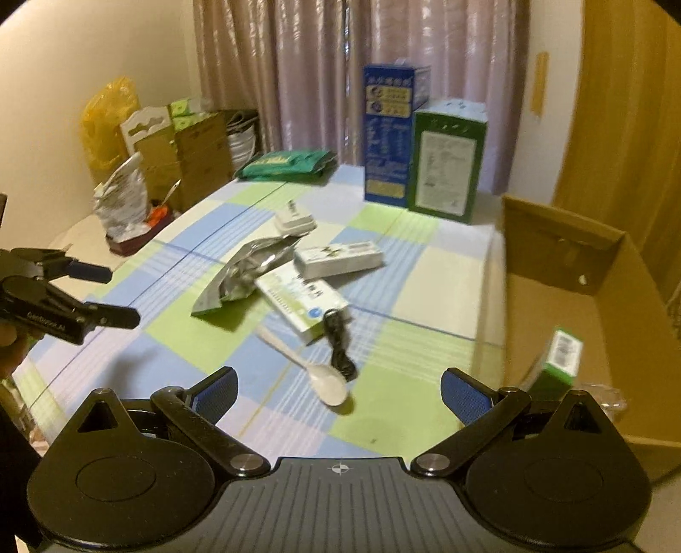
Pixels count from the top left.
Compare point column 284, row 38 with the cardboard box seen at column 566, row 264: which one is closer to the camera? the cardboard box seen at column 566, row 264
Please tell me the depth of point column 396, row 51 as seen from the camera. approx. 114.6 cm
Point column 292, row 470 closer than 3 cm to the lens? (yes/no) no
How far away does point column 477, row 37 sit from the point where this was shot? approx. 93.5 cm
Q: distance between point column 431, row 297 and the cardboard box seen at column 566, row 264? approx. 22.6 cm
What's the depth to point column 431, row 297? approx. 42.7 cm
